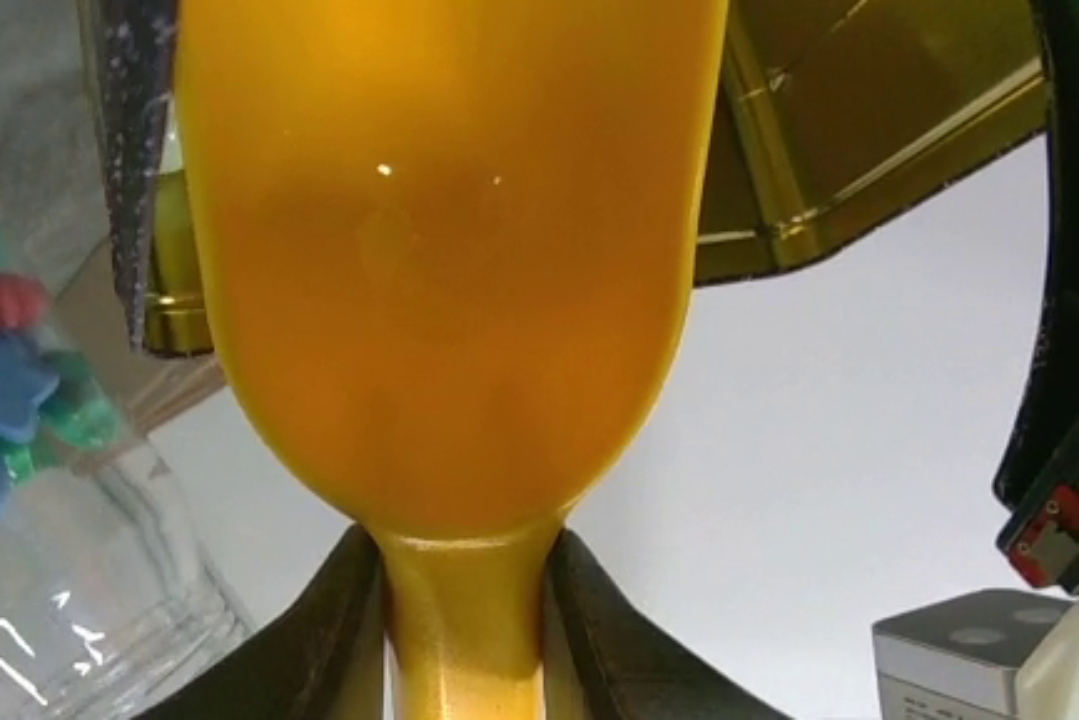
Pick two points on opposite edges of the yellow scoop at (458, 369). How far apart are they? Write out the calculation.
Actual size ≈ 5.4 cm
Opposite edges: (215, 347), (661, 389)
Apparent size = √((661 - 215)² + (389 - 347)²) = 448 px
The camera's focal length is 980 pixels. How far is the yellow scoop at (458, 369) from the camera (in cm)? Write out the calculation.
Distance = focal length · actual size / apparent size = 980 · 5.4 / 448 = 11.8 cm
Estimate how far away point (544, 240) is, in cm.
11.4
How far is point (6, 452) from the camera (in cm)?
20.8
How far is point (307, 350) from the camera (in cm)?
11.4
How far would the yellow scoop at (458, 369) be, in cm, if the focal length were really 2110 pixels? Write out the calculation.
Distance = focal length · actual size / apparent size = 2110 · 5.4 / 448 = 25.4 cm
